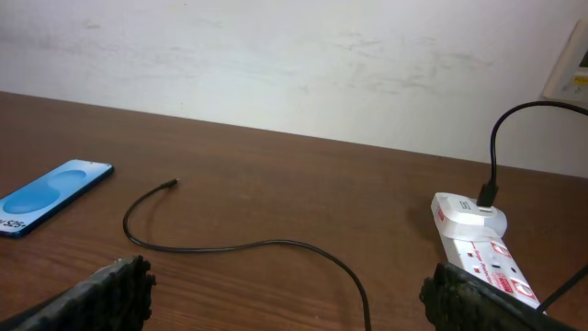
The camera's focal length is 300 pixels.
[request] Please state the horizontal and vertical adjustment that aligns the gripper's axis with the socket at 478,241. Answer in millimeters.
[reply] 211 right, then 148 down
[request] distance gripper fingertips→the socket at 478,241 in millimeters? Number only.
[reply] 326
